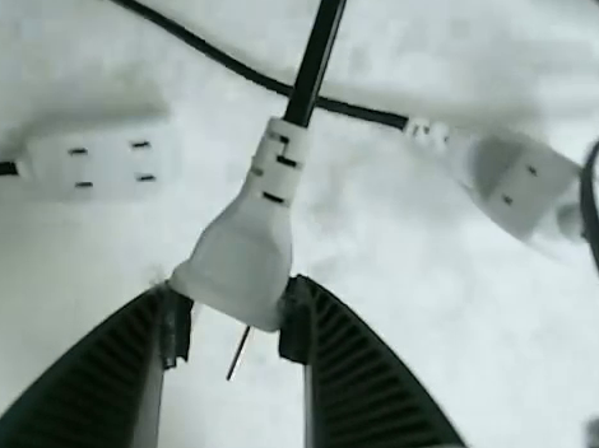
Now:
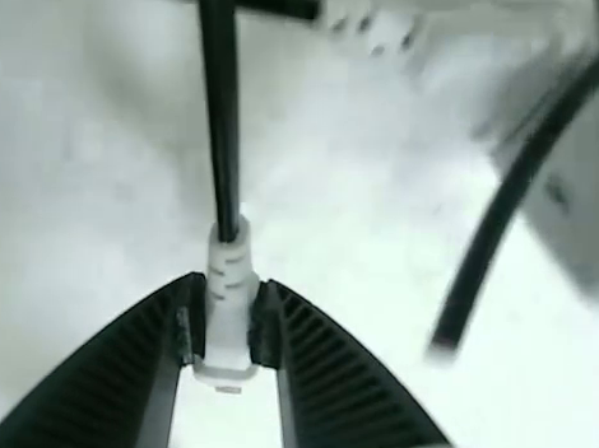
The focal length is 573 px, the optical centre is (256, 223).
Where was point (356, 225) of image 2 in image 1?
[409, 274]
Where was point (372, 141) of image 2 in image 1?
[424, 214]
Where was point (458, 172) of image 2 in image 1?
[471, 234]
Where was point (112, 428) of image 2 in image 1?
on the gripper
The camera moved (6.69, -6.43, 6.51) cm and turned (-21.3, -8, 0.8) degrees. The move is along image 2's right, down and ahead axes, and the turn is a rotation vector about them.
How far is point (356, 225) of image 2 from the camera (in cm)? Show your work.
Match in image 1: (409, 274)
Lens distortion: small
Corrected for the turn = (409, 274) rotated by (21.3, 8, -0.8) degrees = (507, 50)
Parallax in y = 50 - 225 = -175 px
Pixels from centre = 50 - 223 = -173 px
Depth = (focal length * move down - pixels from centre * move ahead) / parallax = (573 * (-6.43) - (-173) * 6.51) / (-175) = (-3684.39 - (-1126.23)) / (-175) = -2558.16 / (-175) = 14.6 cm
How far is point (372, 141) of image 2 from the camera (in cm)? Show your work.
Match in image 1: (424, 214)
Lens distortion: small
Corrected for the turn = (424, 214) rotated by (21.3, 8, -0.8) degrees = (533, -22)
Parallax in y = -22 - 141 = -163 px
Pixels from centre = -22 - 223 = -245 px
Depth = (focal length * move down - pixels from centre * move ahead) / parallax = (573 * (-6.43) - (-245) * 6.51) / (-163) = (-3684.39 - (-1594.95)) / (-163) = -2089.44 / (-163) = 12.8 cm
